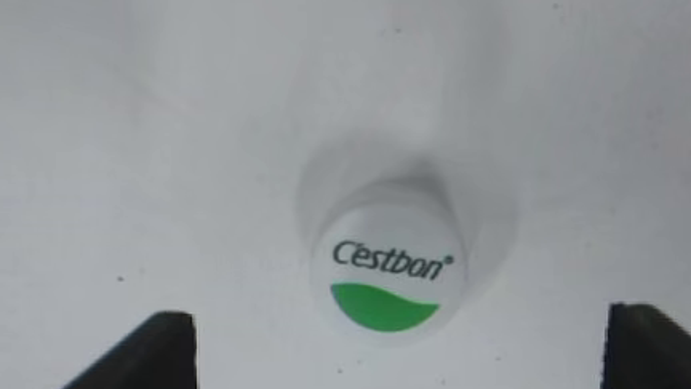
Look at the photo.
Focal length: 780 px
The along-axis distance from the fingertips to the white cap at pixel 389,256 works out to 3.1 centimetres.
